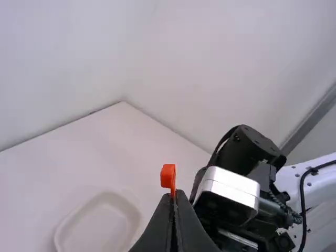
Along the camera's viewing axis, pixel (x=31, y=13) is 0.437 m out.
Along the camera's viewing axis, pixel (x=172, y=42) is 0.916 m out.
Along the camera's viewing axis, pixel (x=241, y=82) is 0.885 m out.
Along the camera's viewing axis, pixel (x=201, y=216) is 0.183 m out.
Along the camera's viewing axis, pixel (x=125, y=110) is 1.014 m out.
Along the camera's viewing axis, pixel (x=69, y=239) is 0.427 m out.
